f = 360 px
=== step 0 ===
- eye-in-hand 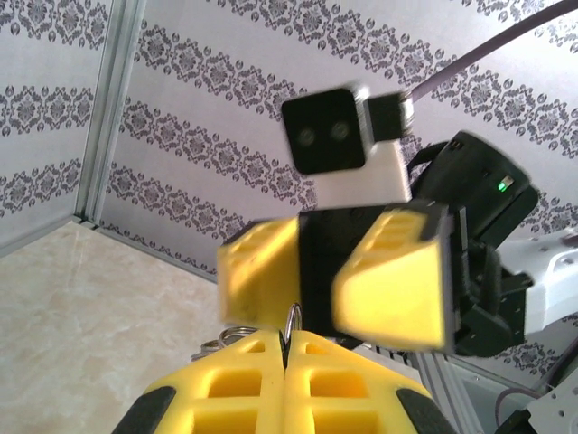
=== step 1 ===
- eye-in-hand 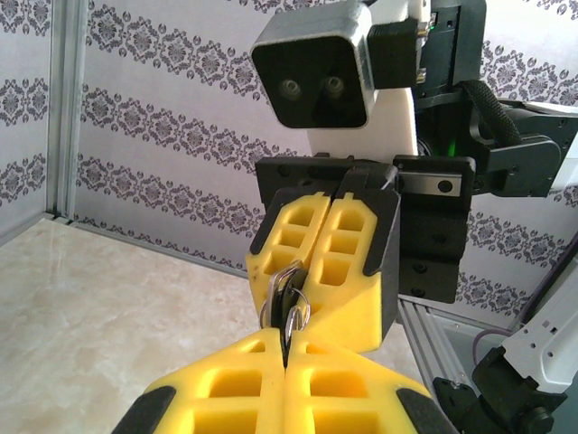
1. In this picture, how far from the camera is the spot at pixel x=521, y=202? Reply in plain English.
Around 26.4 inches.
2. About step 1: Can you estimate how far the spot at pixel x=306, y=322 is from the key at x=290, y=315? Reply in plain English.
About 0.2 inches.
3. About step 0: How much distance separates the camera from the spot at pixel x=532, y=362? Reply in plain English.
Roughly 28.3 inches.
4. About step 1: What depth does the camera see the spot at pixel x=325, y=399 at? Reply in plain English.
2.4 inches.
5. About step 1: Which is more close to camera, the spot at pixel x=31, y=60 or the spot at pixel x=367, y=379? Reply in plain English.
The spot at pixel x=367, y=379, I think.
